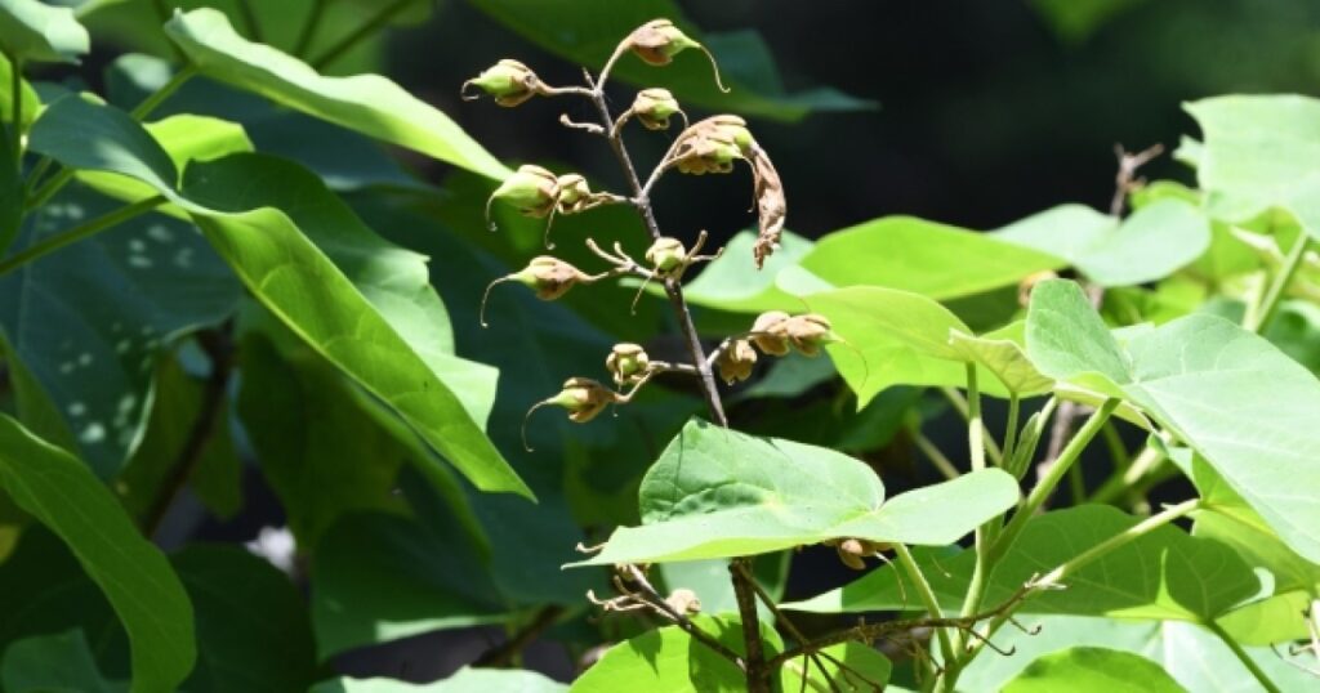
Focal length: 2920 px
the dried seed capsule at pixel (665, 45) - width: 0.02 m
